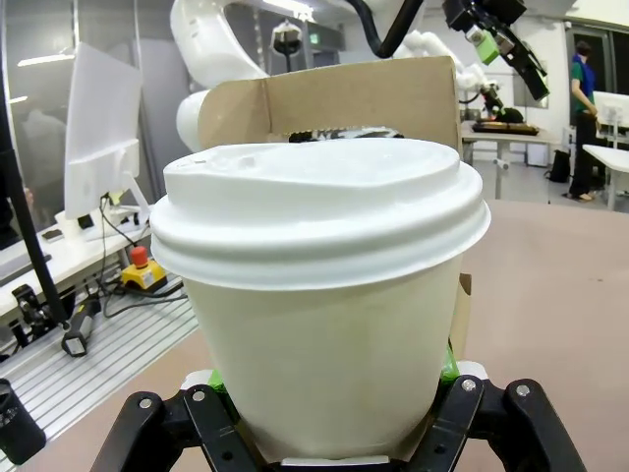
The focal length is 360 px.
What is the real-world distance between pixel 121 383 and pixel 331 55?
5999 millimetres

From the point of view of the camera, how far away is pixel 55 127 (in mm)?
2296

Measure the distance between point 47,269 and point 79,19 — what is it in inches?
128.30

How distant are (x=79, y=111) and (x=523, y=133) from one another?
77.40 inches

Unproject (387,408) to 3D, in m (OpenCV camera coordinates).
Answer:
(0.019, 0.044, 0.087)

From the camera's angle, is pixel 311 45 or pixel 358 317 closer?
pixel 358 317

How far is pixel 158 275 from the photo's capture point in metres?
0.775

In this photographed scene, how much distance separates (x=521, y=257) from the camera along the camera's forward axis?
1.417 ft

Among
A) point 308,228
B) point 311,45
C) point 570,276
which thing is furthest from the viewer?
point 311,45

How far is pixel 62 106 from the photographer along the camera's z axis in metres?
2.322

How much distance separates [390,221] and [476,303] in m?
0.335

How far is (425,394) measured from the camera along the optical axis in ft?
0.306

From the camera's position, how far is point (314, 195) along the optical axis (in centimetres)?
6.3

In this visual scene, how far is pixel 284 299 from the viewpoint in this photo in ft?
0.224

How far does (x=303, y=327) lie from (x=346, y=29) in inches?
255.77

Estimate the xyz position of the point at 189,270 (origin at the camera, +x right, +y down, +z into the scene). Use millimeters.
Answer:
(-26, 6, 70)

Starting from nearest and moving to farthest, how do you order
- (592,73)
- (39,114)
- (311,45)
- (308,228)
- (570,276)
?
1. (308,228)
2. (570,276)
3. (39,114)
4. (592,73)
5. (311,45)

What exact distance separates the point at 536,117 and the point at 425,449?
616.9 cm

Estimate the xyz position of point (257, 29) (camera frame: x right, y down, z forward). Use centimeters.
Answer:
(-72.5, -268.9, 391.1)

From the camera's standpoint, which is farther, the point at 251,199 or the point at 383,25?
the point at 383,25

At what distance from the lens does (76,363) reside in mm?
523

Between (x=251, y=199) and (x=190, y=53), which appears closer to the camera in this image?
(x=251, y=199)

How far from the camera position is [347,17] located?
5071 millimetres
